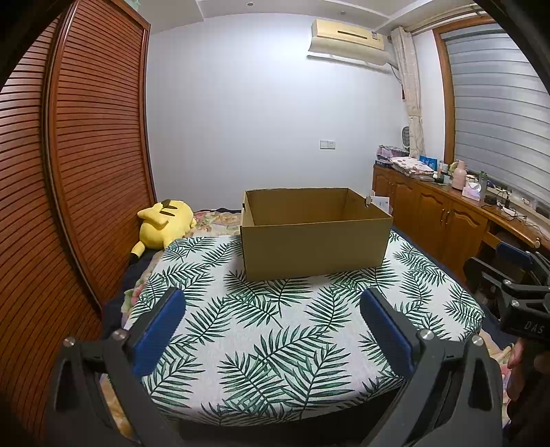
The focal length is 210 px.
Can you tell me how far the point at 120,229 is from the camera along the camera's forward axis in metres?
0.787

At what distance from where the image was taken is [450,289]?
0.332 m

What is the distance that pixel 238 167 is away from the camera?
2.089m

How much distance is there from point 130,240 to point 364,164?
234.1cm

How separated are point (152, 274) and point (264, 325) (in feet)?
0.947

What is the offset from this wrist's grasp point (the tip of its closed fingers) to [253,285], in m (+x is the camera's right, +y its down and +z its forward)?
(-0.039, 0.077, 0.272)

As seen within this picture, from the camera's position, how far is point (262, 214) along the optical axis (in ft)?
1.960

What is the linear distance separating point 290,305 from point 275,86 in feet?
6.865

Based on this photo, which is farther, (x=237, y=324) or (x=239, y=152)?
(x=239, y=152)

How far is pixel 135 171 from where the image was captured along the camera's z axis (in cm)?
93.1

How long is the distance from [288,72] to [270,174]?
1.132 metres

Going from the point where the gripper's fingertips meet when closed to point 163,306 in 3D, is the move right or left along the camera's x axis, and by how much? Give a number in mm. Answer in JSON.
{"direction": "left", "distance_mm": 52}

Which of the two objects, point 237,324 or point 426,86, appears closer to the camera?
point 237,324

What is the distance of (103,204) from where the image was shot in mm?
656

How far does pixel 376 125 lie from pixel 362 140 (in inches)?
11.04

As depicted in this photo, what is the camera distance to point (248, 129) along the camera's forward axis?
193.0 centimetres

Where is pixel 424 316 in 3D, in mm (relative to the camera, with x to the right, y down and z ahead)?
(272, 160, 286)

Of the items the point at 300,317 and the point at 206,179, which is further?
the point at 206,179

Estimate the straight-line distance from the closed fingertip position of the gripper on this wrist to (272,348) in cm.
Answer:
19.7

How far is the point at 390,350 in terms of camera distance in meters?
0.071

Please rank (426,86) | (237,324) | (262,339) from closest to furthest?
(262,339), (237,324), (426,86)

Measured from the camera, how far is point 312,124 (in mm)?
1977

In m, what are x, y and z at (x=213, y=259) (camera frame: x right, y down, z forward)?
(-0.145, 0.074, 0.490)

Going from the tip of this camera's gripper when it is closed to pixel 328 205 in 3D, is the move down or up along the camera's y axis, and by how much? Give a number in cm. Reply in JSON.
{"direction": "up", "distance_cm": 10.2}

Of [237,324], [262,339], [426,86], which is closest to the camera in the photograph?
[262,339]

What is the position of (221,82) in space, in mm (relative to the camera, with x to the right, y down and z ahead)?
(-520, -1439, 1683)

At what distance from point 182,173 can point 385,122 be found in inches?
93.36
